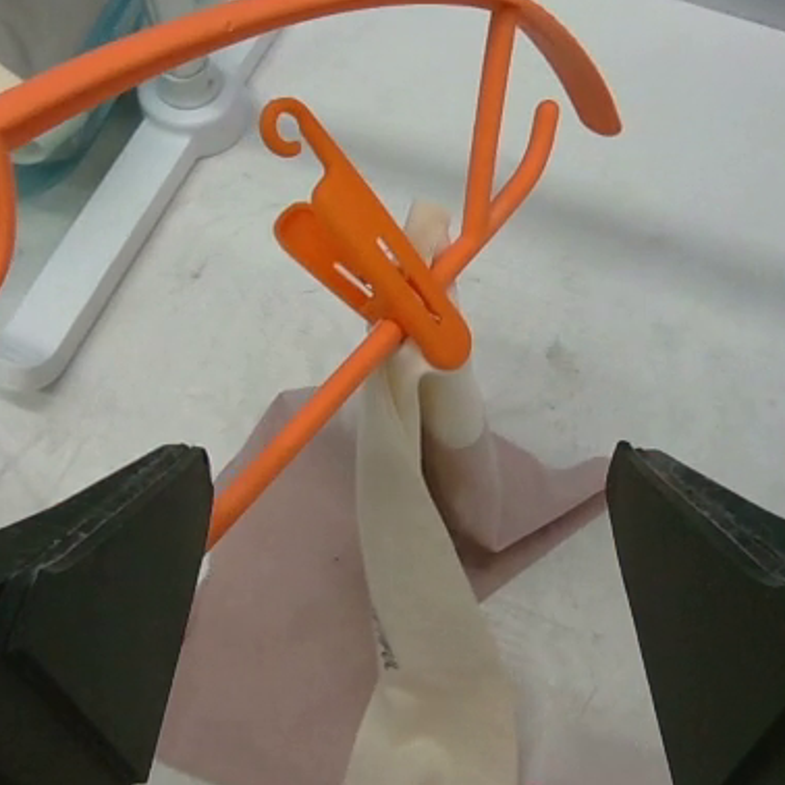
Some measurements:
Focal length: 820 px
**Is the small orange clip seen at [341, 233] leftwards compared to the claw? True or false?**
True

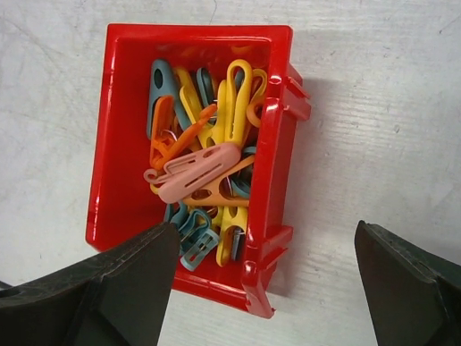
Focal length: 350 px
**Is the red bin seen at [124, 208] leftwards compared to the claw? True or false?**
True

